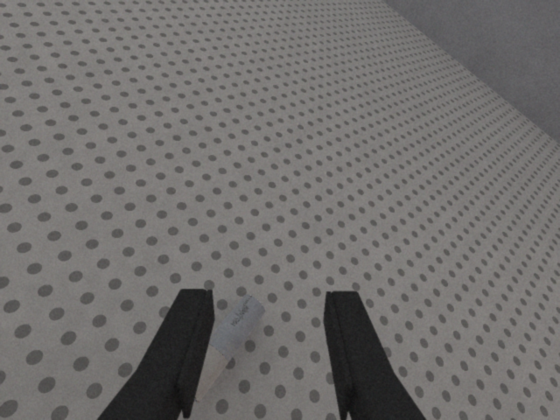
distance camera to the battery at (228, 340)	14.3 centimetres
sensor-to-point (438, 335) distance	19.7 centimetres
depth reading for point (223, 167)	21.6 centimetres
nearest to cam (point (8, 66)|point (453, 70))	point (8, 66)
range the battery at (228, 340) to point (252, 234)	6.9 centimetres
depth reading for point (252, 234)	19.4 centimetres
